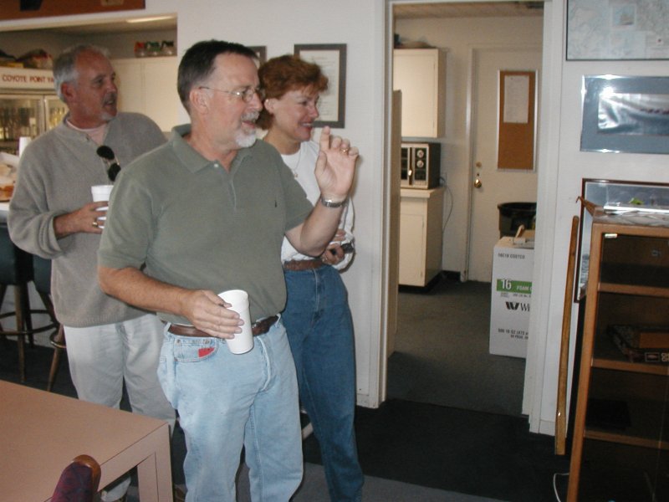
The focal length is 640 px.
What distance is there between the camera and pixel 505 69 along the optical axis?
530 cm

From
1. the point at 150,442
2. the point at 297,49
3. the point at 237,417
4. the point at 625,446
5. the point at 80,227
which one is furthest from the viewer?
the point at 297,49

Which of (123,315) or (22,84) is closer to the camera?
(123,315)

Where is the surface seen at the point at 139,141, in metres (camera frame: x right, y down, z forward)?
(-0.67, -0.37, 2.18)

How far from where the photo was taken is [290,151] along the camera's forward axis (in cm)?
212

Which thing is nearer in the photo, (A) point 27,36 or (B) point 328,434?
(B) point 328,434

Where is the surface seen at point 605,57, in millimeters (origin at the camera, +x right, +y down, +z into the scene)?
(1060, -756, 2500)

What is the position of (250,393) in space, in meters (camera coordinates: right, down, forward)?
(-0.20, 0.35, 1.56)

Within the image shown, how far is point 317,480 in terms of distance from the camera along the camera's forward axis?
100 inches

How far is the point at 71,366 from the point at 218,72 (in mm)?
1208

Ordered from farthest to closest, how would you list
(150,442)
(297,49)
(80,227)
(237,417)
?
(297,49) > (80,227) > (237,417) > (150,442)

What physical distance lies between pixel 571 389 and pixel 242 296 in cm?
174

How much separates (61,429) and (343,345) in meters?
0.97

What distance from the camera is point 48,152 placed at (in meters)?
2.04

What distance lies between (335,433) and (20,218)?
1.24 metres

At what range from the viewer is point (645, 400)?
2332 mm

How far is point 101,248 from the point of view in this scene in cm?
148

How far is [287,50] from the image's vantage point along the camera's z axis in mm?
2986

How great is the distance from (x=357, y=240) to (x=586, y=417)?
4.18ft

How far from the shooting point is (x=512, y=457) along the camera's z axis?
2713 mm

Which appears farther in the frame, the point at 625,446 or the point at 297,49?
the point at 297,49

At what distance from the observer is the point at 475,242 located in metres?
5.66

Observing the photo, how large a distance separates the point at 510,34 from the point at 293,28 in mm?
2896
